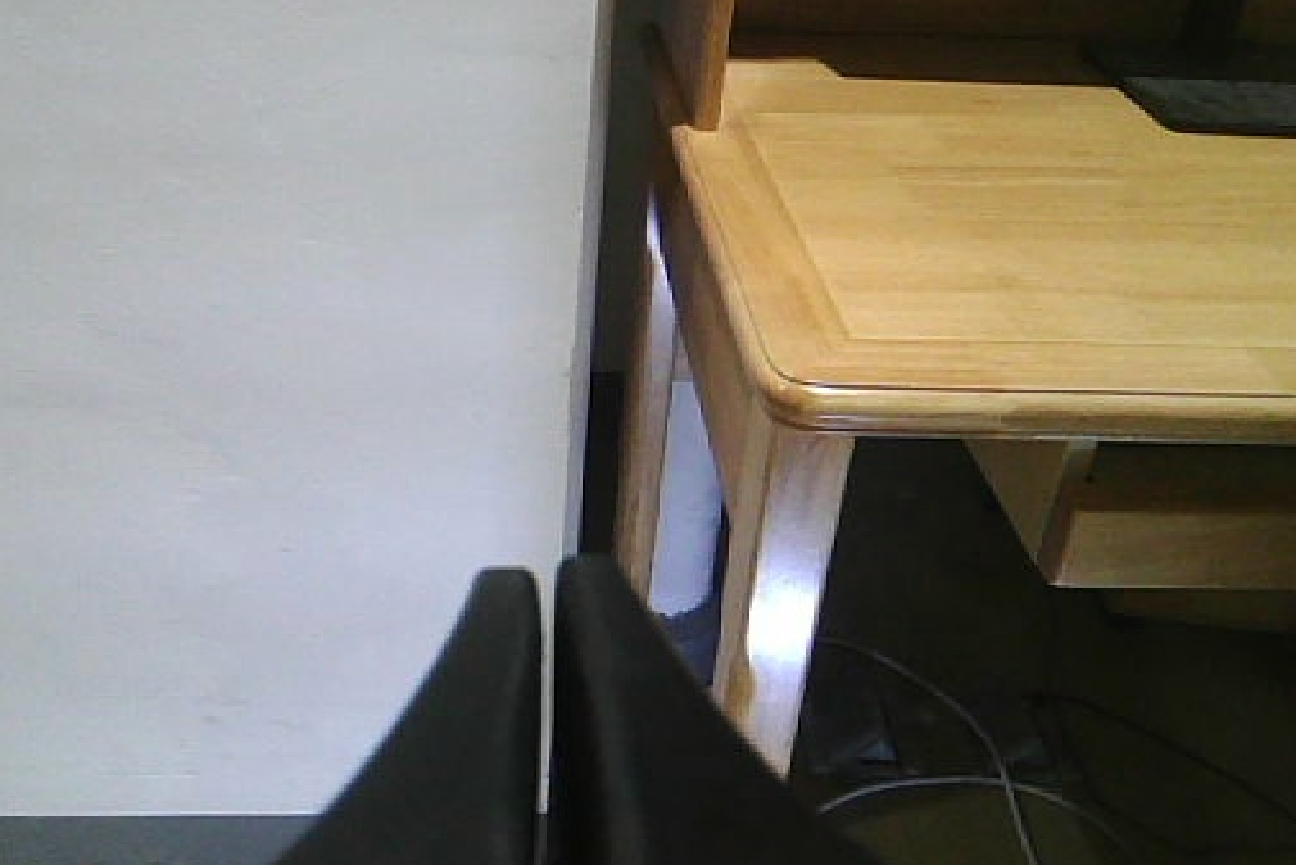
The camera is 293 mm above the table.
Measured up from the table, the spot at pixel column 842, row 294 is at 0 mm.
